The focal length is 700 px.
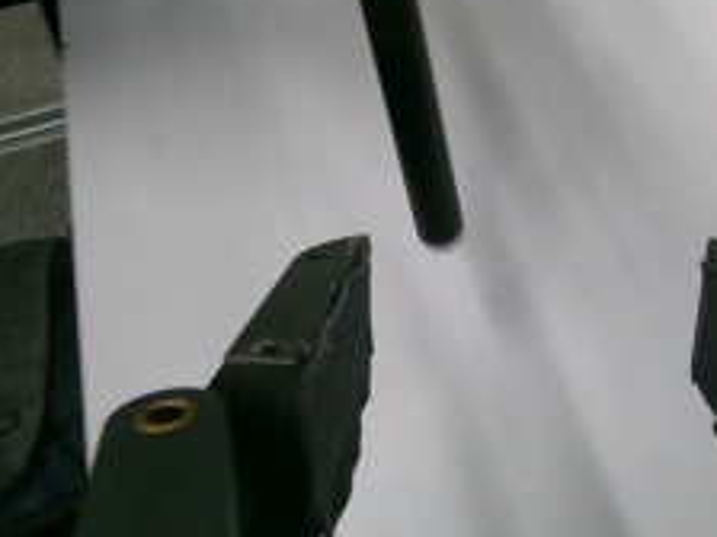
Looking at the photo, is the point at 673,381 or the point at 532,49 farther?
the point at 532,49

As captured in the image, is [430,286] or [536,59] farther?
[536,59]

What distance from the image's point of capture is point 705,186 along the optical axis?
0.197 m

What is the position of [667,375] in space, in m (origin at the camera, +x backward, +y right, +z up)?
(-0.172, 0.080, -0.028)

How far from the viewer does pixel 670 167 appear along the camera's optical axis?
0.203 m

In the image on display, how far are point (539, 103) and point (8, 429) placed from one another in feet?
0.715

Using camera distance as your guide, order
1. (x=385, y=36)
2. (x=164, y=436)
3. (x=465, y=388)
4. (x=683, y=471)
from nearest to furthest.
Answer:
(x=164, y=436) → (x=385, y=36) → (x=683, y=471) → (x=465, y=388)

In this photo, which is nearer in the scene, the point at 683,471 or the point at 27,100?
the point at 683,471

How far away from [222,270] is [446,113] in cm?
8.8

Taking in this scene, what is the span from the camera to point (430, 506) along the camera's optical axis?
0.170 metres

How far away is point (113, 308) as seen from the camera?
0.709 feet

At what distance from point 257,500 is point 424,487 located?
0.342 feet

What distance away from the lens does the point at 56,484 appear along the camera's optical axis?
26.4 cm

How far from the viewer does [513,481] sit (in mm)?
168

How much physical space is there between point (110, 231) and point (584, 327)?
0.484ft

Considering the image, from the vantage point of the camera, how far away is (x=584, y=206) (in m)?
0.202

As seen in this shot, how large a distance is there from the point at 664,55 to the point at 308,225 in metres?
0.135

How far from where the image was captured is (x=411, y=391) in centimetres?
18.5

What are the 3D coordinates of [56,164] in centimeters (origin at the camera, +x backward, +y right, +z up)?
(-105.1, -42.0, 14.9)

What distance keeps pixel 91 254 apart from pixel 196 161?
44 millimetres

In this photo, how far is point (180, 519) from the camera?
0.189 feet

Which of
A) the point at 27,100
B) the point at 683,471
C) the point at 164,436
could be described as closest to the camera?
the point at 164,436

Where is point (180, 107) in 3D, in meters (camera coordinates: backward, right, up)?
(-0.254, -0.061, 0.057)
